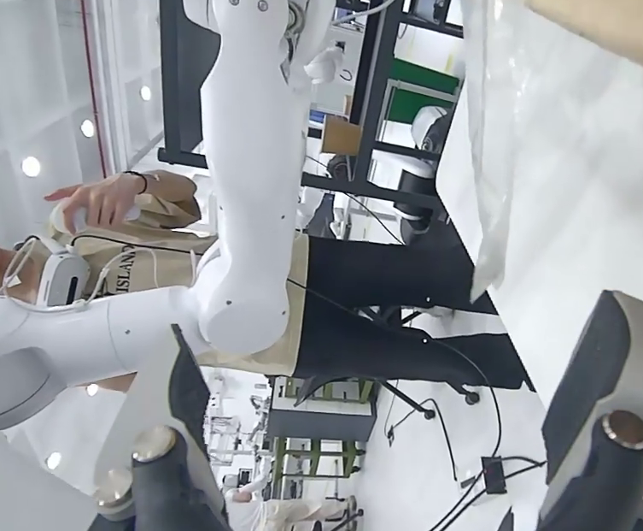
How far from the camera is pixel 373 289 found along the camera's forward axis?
1021 mm

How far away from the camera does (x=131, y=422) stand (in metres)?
0.096

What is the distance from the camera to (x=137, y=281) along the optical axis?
912 millimetres

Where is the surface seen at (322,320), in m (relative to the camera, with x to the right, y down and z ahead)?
(-0.001, 0.138, 0.980)

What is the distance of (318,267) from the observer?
1009mm

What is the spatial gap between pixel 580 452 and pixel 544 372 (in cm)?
26.7

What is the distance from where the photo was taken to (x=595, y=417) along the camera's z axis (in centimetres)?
6.8

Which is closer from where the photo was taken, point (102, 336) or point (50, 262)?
point (102, 336)

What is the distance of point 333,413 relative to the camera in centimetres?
320.2

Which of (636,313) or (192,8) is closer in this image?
(636,313)

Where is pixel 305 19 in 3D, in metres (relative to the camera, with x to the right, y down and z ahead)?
(-0.013, -0.174, 0.300)

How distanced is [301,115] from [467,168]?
247 mm

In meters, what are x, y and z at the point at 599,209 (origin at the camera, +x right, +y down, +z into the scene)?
(0.194, -0.038, 0.260)

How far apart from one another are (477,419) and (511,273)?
1454 millimetres

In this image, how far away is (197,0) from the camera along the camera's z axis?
1.002 ft

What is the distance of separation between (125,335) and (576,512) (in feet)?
1.643

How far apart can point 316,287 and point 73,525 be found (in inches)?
27.21

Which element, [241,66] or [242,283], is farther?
[242,283]

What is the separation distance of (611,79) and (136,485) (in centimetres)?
35.3

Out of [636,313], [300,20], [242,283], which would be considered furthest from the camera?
[242,283]

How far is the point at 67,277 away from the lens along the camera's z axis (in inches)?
35.15

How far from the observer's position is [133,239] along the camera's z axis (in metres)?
0.936

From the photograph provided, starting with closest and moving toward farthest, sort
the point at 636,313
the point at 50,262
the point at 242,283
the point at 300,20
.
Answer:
the point at 636,313 → the point at 300,20 → the point at 242,283 → the point at 50,262
